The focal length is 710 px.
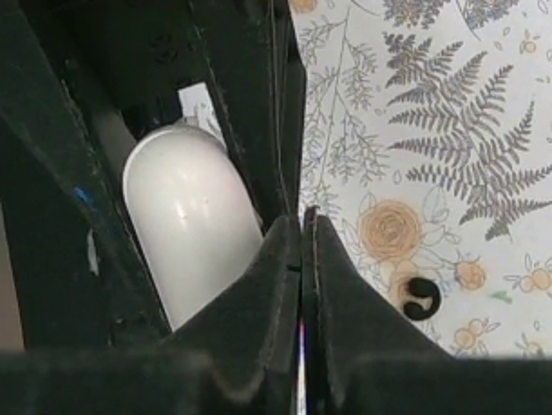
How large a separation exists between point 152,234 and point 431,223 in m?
0.330

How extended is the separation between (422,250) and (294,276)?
0.357 m

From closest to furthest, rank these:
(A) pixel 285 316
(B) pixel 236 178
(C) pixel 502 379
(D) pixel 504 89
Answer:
(C) pixel 502 379 < (A) pixel 285 316 < (B) pixel 236 178 < (D) pixel 504 89

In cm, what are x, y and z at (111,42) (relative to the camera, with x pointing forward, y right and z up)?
(18.3, -4.2, 4.3)

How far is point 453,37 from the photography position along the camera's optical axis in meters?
0.478

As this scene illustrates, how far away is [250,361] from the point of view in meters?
0.078

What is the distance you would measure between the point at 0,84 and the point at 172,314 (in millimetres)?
61

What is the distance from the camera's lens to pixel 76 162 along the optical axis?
0.515ft

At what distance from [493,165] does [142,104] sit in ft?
1.025

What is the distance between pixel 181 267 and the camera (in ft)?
0.490

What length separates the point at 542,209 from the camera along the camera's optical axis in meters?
0.450

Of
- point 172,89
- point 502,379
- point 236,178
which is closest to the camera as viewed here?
point 502,379

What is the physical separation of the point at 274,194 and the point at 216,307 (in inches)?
2.77

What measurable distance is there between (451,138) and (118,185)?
0.342 meters

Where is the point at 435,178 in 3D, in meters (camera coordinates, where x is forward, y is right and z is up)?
(0.462, 0.104, 0.019)

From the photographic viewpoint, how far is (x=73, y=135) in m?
0.155

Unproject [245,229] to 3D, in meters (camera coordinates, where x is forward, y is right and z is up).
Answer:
(0.151, -0.006, -0.004)

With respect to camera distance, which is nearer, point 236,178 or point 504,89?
point 236,178

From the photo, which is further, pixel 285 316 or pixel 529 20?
pixel 529 20

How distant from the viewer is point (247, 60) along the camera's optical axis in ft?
0.501

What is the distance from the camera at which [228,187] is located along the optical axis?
0.490ft

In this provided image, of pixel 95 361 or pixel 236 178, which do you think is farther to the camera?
pixel 236 178

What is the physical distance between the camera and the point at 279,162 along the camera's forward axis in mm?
166
